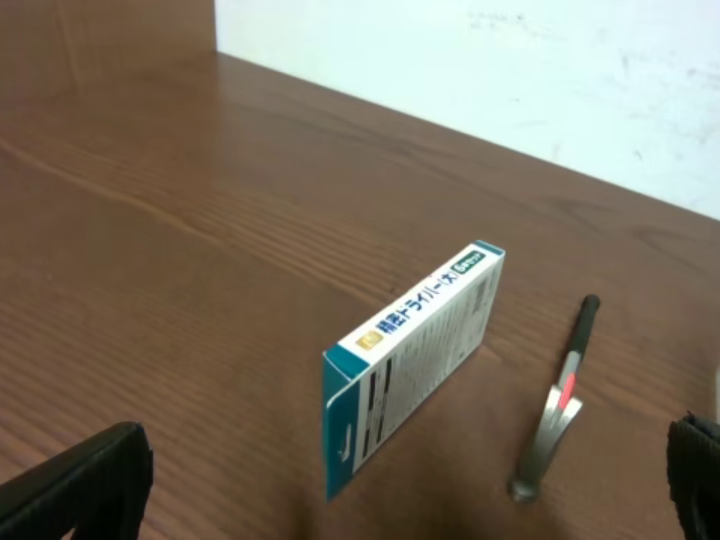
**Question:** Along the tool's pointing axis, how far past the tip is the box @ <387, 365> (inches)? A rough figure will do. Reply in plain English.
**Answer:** About 4 in, forward only.

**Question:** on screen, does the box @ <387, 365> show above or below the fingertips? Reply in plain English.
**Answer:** In the camera image, the box @ <387, 365> is above the fingertips.

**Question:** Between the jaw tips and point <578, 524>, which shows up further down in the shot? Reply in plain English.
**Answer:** In the shot, point <578, 524> appears further down.

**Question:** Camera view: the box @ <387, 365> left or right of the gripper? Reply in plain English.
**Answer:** The answer is left.

